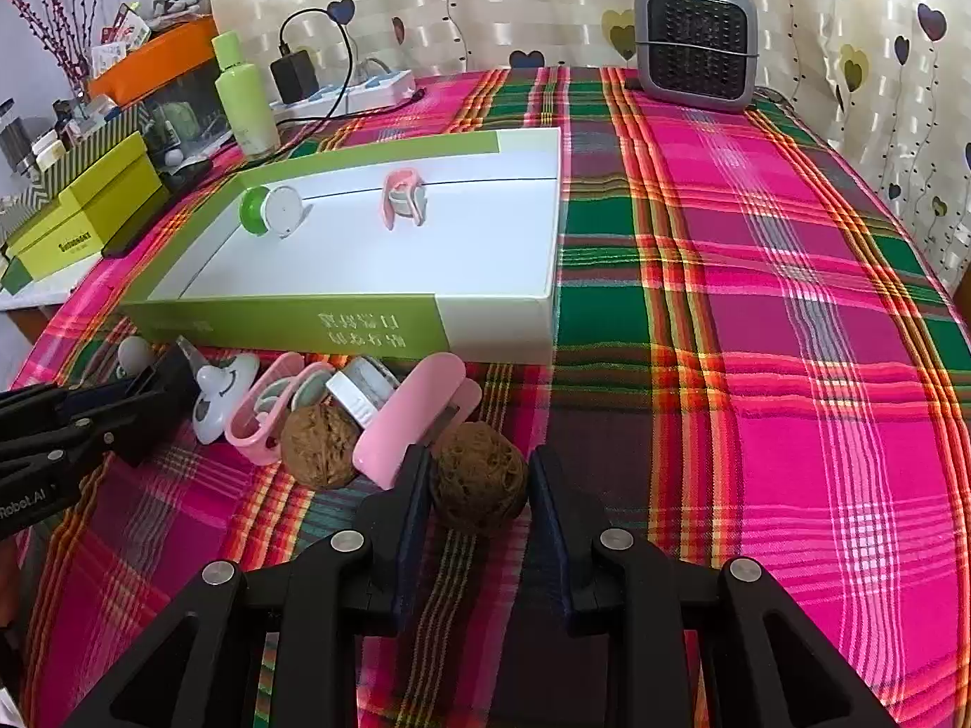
I need the width of the brown wrinkled walnut @ (480, 479). In meters, please. A rough figure will do. 0.02 metres
Camera-wise, the pink clip @ (437, 387) or the brown wrinkled walnut @ (480, 479), which is closer? the brown wrinkled walnut
